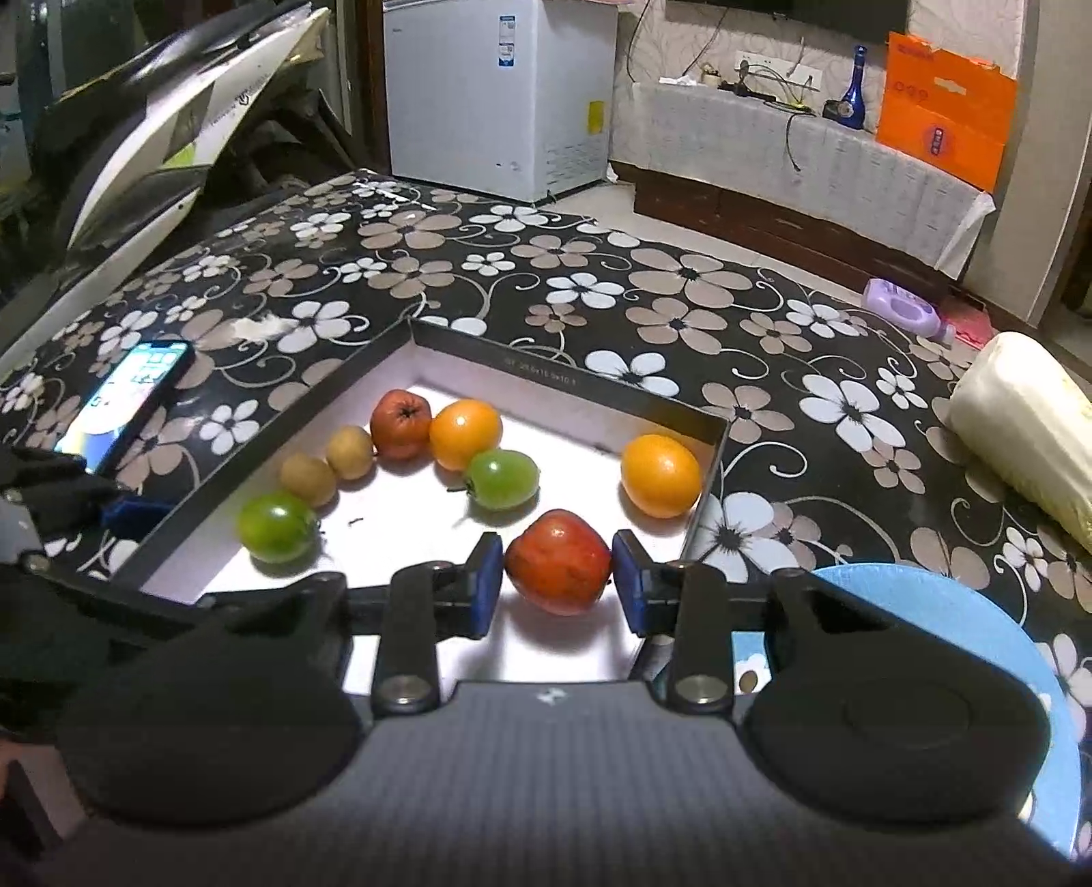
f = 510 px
With respect to the red fruit located at (559, 565), where is the phone in depth from the camera: farther or closer? Answer: farther
So in this shot, is the red fruit located at (559, 565) right or left of the phone? Answer: right
Fingers open to 0.01 meters. Is the red fruit located at (559, 565) too wide for them? Answer yes or no. Answer: yes
To land on the red fruit located at (559, 565), should the phone move up or down on screen? Answer: down
